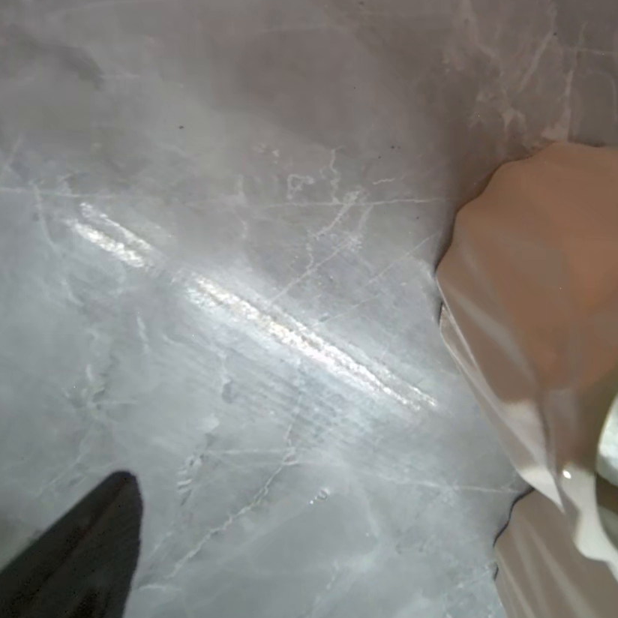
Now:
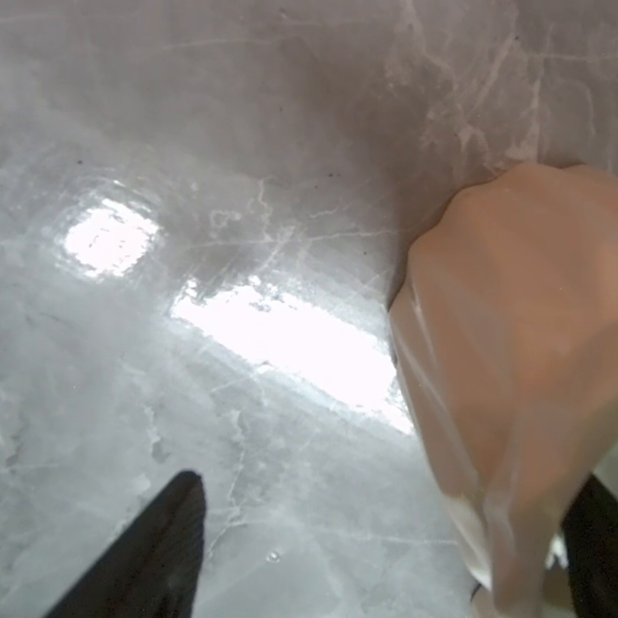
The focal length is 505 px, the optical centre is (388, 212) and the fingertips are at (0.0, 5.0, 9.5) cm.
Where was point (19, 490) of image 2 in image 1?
[102, 424]
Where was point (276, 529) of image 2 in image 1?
[325, 469]
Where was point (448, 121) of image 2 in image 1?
[494, 103]
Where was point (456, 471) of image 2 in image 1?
[519, 382]
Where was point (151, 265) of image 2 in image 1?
[234, 221]
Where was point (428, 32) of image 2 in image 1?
[481, 26]
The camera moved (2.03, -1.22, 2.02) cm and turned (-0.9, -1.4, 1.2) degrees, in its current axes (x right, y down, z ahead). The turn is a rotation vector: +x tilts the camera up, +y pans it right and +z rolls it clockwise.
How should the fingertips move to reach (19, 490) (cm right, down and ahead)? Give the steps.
Same point in image 1: (102, 424)
Lens distortion: small
Corrected for the turn = (102, 424) rotated by (0.9, 1.4, -1.2) degrees = (124, 418)
Shift in x = 124 - 19 = 105 px
Pixels from centre = 124 - 388 = -264 px
Depth = (focal length * move right - pixels from centre * move ahead) / shift = (505 * 2.03 - (-264) * 2.02) / 105 = (1025.15 - (-533.28)) / 105 = 1558.43 / 105 = 14.8 cm
Right of the camera: about -10.8 cm
Down from the camera: about 7.6 cm
From the fingertips = (right, down, depth) - fingertips = (-10.8, 7.6, 14.8) - (0.0, 5.0, 9.5) = (-10.8, 2.6, 5.3) cm
Between the fingers? no
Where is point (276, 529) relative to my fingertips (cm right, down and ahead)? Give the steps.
Same point in image 1: (325, 469)
Lens distortion: small
Corrected for the turn = (325, 469) rotated by (0.9, 1.4, -1.2) degrees = (343, 460)
Shift in y = 460 - 529 = -69 px
Pixels from centre = 460 - 212 = 248 px
Depth = (focal length * move down - pixels from centre * move ahead) / shift = (505 * (-1.22) - 248 * 2.02) / (-69) = (-616.1 - 500.96) / (-69) = -1117.06 / (-69) = 16.2 cm
Right of the camera: about -3.6 cm
Down from the camera: about 9.5 cm
From the fingertips = (right, down, depth) - fingertips = (-3.6, 9.5, 16.2) - (0.0, 5.0, 9.5) = (-3.6, 4.5, 6.7) cm
Between the fingers? no
